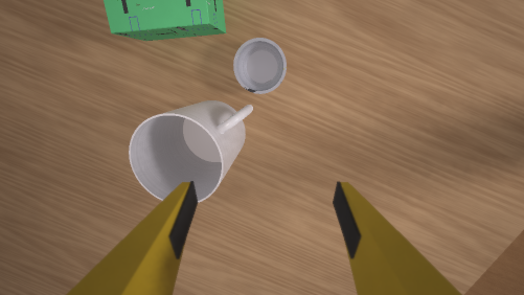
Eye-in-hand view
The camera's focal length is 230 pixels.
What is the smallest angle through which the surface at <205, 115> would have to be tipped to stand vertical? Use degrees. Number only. 1
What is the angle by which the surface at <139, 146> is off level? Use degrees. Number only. 90
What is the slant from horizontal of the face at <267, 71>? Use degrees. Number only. 0
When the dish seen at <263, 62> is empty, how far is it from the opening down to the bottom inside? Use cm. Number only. 2.3
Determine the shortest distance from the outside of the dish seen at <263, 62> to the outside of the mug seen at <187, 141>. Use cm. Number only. 1.8
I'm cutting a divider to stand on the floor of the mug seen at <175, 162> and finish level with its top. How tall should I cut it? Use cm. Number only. 11.6
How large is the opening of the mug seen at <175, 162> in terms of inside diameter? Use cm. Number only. 9.5
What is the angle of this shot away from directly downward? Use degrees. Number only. 19
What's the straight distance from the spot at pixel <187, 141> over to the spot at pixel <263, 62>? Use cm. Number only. 16.1
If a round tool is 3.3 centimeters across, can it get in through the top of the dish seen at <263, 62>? Yes
